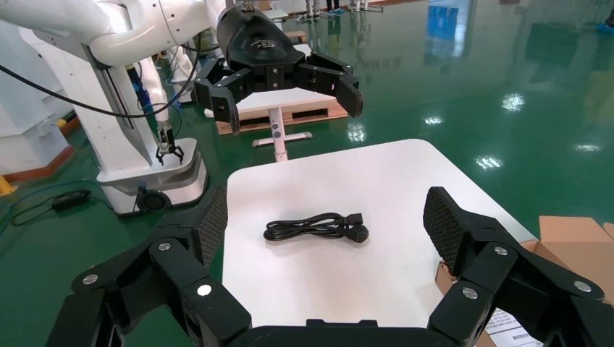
<question>am i right that the surface at (577, 177) is further from camera than the surface at (512, 95)
Write 1 for yes and 0 for no.</question>
<answer>0</answer>
<question>Which one is closer to the lens, the surface at (248, 300) or the surface at (394, 219), in this image? Answer in a sentence.</question>
<answer>The surface at (248, 300) is nearer the lens.</answer>
<question>Need the farther of the surface at (466, 77) and the surface at (38, 189) from the camera. Answer in a sentence.</question>
<answer>The more distant is the surface at (466, 77).</answer>
<question>Does the gap between the lens and the surface at (513, 225) exceed 1.1 m? Write 1 for yes and 0 for no.</question>
<answer>0</answer>
<question>If I drew a straight line from the surface at (38, 189) to the surface at (466, 77), how long would it be? Use metres. Tell me briefly.</question>
<answer>Somewhere around 3.62 m.</answer>
